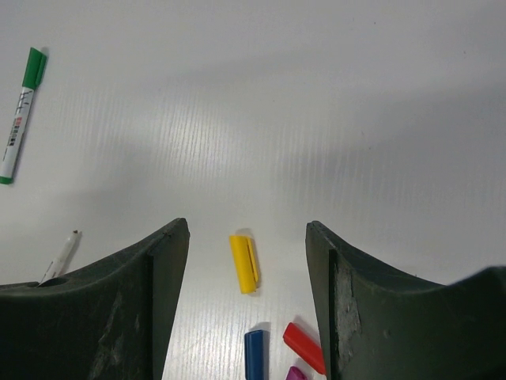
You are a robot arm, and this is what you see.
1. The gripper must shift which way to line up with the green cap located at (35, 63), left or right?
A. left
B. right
A
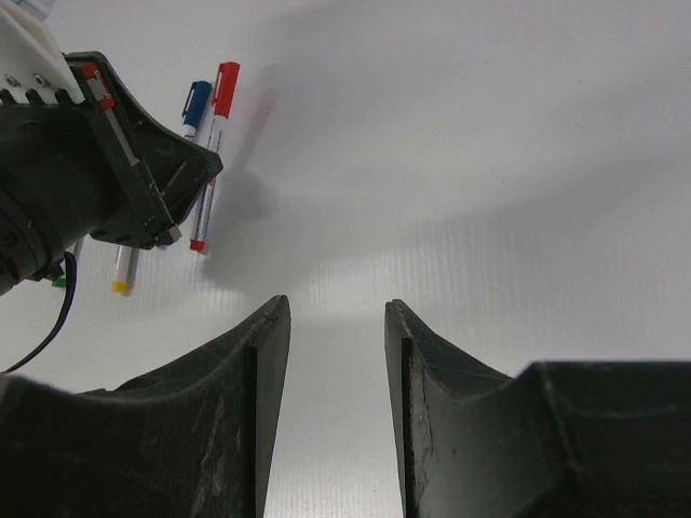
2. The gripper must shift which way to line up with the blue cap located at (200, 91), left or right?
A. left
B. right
A
